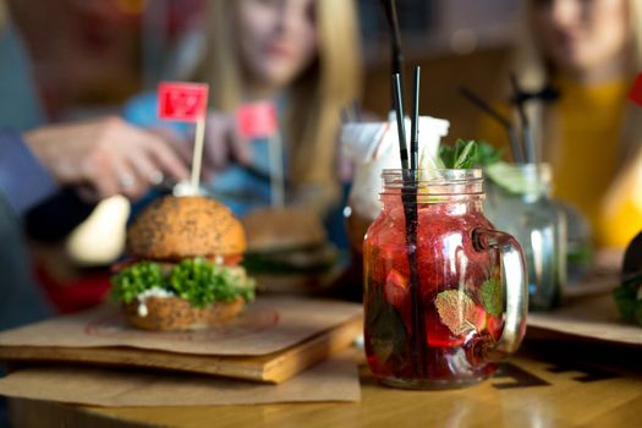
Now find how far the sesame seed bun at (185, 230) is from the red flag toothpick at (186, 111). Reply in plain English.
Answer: In the real scene, the red flag toothpick at (186, 111) and the sesame seed bun at (185, 230) are separated by 10.0cm, point to point.
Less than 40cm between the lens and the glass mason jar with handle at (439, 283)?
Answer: no
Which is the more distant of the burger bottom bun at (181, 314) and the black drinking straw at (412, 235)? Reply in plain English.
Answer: Out of the burger bottom bun at (181, 314) and the black drinking straw at (412, 235), the one further from the camera is the burger bottom bun.
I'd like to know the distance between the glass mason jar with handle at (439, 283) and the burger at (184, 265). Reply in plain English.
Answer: The distance of the glass mason jar with handle at (439, 283) from the burger at (184, 265) is about 22.7cm.
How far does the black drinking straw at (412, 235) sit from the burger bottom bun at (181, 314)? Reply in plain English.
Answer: The 3D distance between the burger bottom bun at (181, 314) and the black drinking straw at (412, 235) comes to 20.8cm.
